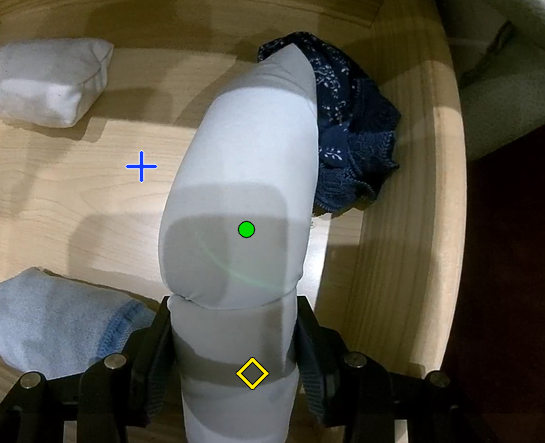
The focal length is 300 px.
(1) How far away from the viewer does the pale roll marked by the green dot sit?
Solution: roughly 82 mm
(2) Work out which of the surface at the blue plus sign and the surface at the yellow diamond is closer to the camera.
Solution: the surface at the yellow diamond
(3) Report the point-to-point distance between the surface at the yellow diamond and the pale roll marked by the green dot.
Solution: roughly 49 mm
